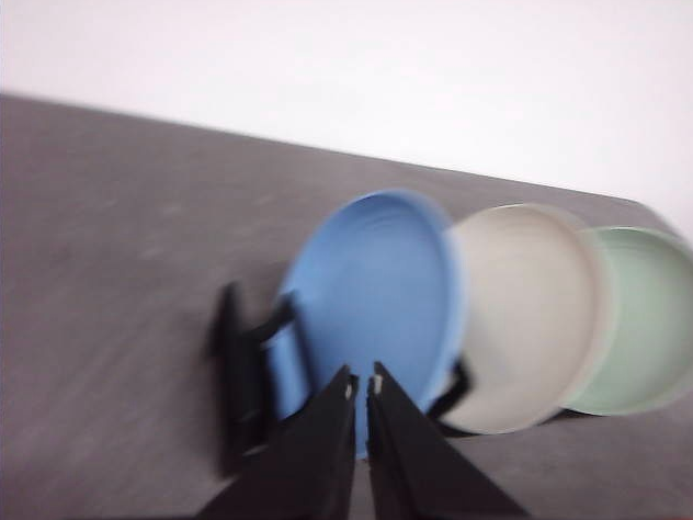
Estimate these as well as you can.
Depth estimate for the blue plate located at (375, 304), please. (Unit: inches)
roughly 16.1 in

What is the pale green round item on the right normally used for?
It looks like a plate, which is normally used for serving food.

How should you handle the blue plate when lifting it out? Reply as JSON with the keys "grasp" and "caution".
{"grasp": "pinch the exposed rim with one finger on each side", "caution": "lift it slowly and avoid knocking the neighbouring plate"}

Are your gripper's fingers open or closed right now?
Nearly closed, with a narrow gap

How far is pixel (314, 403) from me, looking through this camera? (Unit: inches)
roughly 4.1 in

